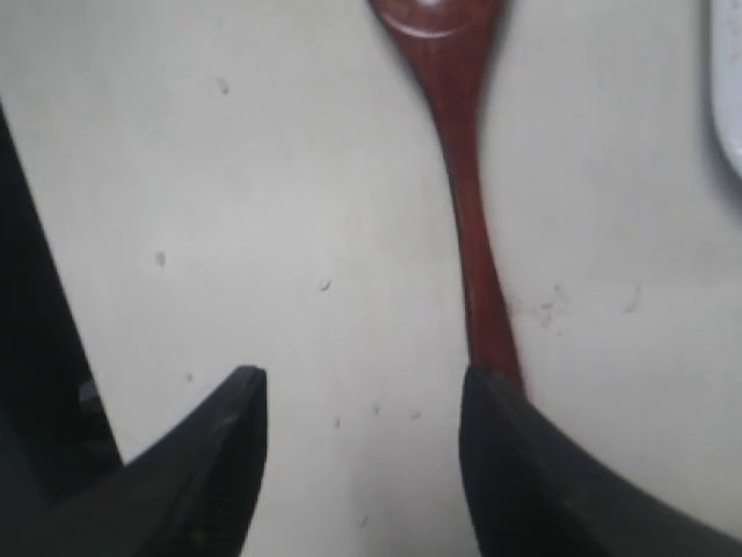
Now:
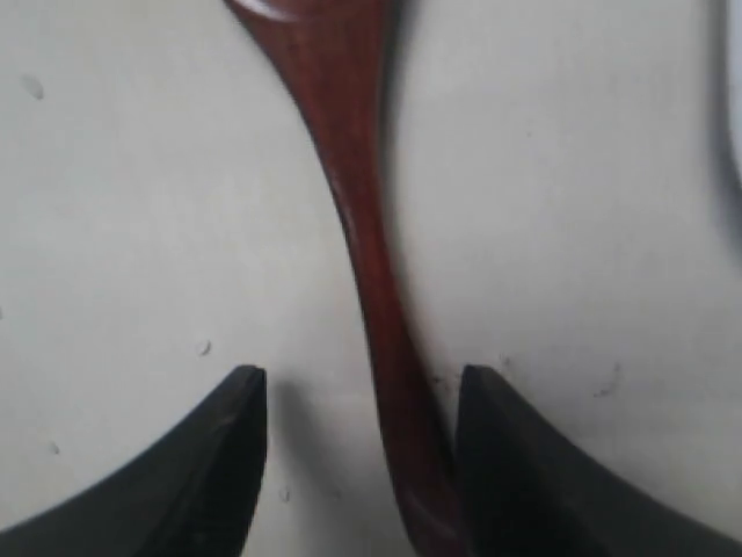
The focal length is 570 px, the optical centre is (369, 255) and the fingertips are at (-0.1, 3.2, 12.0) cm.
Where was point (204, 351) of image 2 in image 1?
[325, 286]
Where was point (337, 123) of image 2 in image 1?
[452, 104]
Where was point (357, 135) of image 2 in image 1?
[467, 112]
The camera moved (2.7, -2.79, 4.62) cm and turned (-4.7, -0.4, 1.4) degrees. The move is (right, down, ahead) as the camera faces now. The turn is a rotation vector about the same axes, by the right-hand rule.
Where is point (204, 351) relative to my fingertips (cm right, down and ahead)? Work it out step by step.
Same point in image 1: (325, 286)
Lens distortion: small
With the camera's turn undone = (325, 286) rotated by (4.7, 0.4, -1.4) degrees = (329, 240)
Shift in x = 329 - 204 = 125 px
Pixels from centre = 329 - 369 = -40 px
Depth = (focal length * move right - pixels from centre * move ahead) / shift = (570 * 2.7 - (-40) * 4.62) / 125 = (1539 - (-184.8)) / 125 = 1723.8 / 125 = 13.8 cm
Right of the camera = (x - centre x) * depth / focal length = (204 - 369) * 13.8 / 570 = -4.0 cm
Down from the camera = (y - centre y) * depth / focal length = (351 - 255) * 13.8 / 570 = 2.3 cm
Offset = (right, down, depth) - fingertips = (-4.0, 2.3, 13.8) - (-0.1, 3.2, 12.0) = (-3.9, -0.9, 1.8) cm
Between the fingers? no
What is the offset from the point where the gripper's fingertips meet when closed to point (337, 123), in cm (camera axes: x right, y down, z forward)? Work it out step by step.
Same point in image 1: (452, 104)
Lens distortion: small
With the camera's turn undone = (452, 104) rotated by (4.7, 0.4, -1.4) degrees = (454, 50)
Shift in x = 454 - 337 = 117 px
Pixels from centre = 454 - 369 = 85 px
Depth = (focal length * move right - pixels from centre * move ahead) / shift = (570 * 2.7 - 85 * 4.62) / 117 = (1539 - 392.7) / 117 = 1146.3 / 117 = 9.8 cm
Right of the camera = (x - centre x) * depth / focal length = (337 - 369) * 9.8 / 570 = -0.6 cm
Down from the camera = (y - centre y) * depth / focal length = (123 - 255) * 9.8 / 570 = -2.3 cm
Offset = (right, down, depth) - fingertips = (-0.6, -2.3, 9.8) - (-0.1, 3.2, 12.0) = (-0.5, -5.5, -2.2) cm
Between the fingers? no
